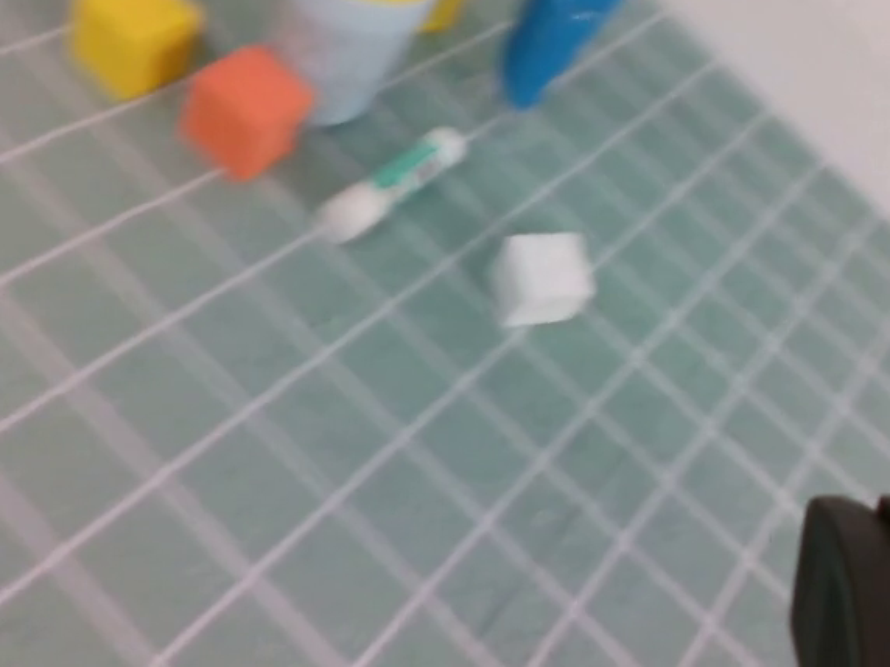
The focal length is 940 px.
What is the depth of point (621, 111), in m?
0.567
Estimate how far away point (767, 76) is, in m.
0.639
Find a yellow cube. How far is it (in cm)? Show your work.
Pixel: (136, 28)
Edge pixels: (73, 55), (195, 7)
Size in pixels = √((195 − 73)² + (55 − 7)²) = 131 px
True size ≈ 5.9 cm
Distance = focal length × true size ÷ size in pixels = 940 × 5.9 ÷ 131 = 42.3 cm
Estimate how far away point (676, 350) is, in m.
0.480
